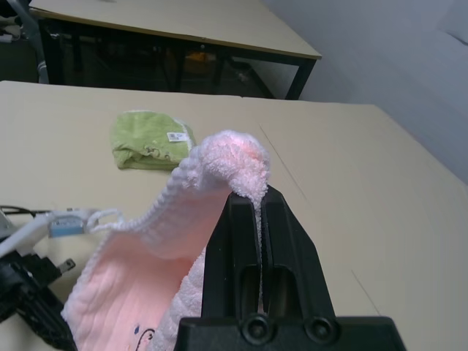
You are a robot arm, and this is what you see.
Which 3D move takes the tucked white tag at pixel (174,137) to the towel at pixel (148,140), stated as camera left/right, up/down and forward/back distances?
[A] right 39 mm, down 10 mm and back 29 mm
[B] left 39 mm, down 10 mm and back 29 mm
B
I need to know whether the towel at pixel (148,140) is too wide for fingers that open to 100 mm. Is it?
[A] No
[B] Yes
B
